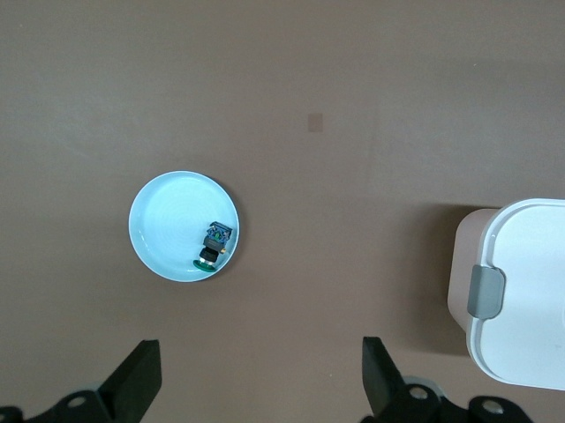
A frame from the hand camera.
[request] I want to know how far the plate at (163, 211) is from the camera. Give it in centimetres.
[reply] I'd estimate 57.6 cm.
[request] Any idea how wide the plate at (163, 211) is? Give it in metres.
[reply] It's about 0.185 m across.
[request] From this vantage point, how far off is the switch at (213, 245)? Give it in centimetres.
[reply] Somewhere near 54.5 cm.
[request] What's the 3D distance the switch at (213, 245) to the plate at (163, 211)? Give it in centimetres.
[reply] Estimated: 11.0 cm.
